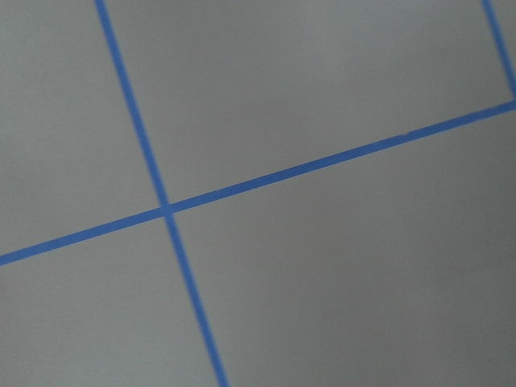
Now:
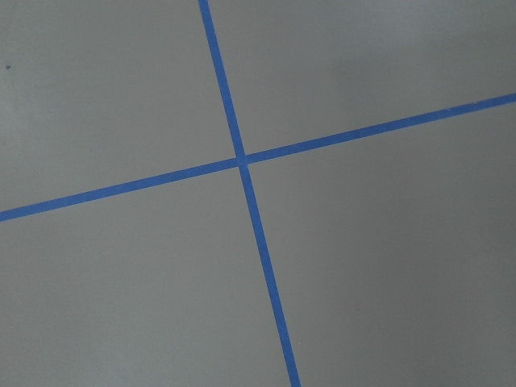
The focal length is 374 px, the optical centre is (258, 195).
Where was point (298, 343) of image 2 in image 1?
out of view
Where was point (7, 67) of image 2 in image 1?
out of view
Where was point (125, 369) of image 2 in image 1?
out of view
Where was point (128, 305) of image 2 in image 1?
[24, 369]
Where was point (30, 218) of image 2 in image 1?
out of view
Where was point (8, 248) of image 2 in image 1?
out of view
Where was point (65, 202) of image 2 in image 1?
out of view
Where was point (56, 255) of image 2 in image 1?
out of view
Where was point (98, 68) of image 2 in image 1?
out of view
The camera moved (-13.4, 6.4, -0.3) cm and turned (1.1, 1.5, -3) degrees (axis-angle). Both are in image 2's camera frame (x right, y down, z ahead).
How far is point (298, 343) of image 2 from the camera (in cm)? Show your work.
Match in image 1: out of view, so can't triangulate
Depth ≈ 39.8 cm
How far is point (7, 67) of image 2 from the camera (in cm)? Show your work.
Match in image 1: out of view, so can't triangulate
Depth ≈ 39.0 cm
